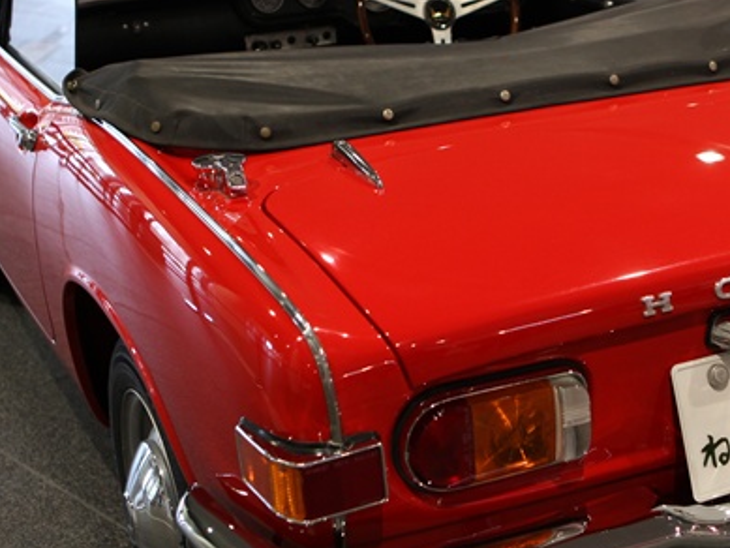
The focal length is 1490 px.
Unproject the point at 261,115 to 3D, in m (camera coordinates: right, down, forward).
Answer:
(-0.17, -0.26, 2.50)

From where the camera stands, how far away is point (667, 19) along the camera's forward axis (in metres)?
2.90

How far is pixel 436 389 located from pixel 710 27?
1.19 metres

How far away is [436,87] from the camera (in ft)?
8.50

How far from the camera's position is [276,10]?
351cm

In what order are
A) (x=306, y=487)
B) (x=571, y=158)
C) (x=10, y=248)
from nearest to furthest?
(x=306, y=487), (x=571, y=158), (x=10, y=248)

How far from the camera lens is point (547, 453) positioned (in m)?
2.09

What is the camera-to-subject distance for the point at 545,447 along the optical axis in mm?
2085

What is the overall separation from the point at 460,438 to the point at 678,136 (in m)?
0.75

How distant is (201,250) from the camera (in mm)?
2203

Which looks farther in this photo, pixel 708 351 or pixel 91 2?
pixel 91 2

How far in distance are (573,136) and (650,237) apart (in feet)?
1.28

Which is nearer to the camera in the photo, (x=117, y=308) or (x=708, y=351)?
(x=708, y=351)

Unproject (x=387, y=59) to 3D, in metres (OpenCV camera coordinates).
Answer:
(0.04, -0.39, 2.74)

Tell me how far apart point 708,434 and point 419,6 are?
1482mm

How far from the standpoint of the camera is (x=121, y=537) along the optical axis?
312 cm

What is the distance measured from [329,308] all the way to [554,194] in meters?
0.45

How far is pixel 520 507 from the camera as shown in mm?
2101

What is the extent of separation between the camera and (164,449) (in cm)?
240

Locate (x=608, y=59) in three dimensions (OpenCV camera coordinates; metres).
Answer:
(0.45, -0.40, 2.71)

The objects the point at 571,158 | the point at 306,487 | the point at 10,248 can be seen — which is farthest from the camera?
the point at 10,248

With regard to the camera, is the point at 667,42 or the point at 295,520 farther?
the point at 667,42

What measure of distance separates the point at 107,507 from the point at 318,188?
46.6 inches
